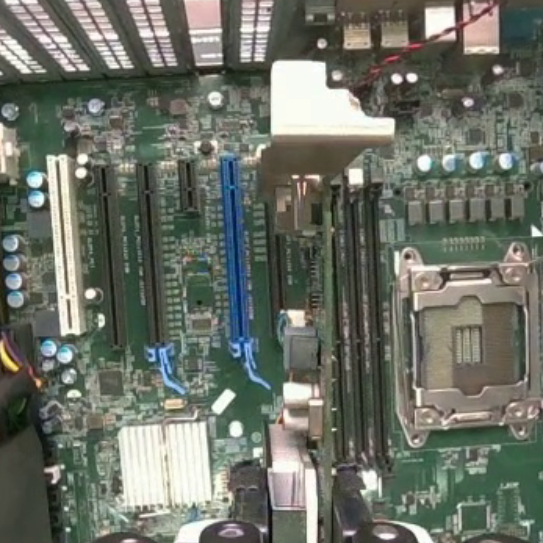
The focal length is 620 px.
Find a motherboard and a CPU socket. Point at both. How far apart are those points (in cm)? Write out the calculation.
Motherboard: at (172, 291), depth ≈ 30.8 cm
CPU socket: at (465, 318), depth ≈ 31.2 cm
Difference in the image plane ≈ 14.8 cm
Depth difference = 31.2 − 30.8 = 0.4 cm
Total distance = √(difference in the image plane² + depth difference²) = √(14.8² + 0.4²) = 14.8 cm
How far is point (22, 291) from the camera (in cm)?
30.2
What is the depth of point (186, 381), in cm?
31.1
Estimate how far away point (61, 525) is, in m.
0.313
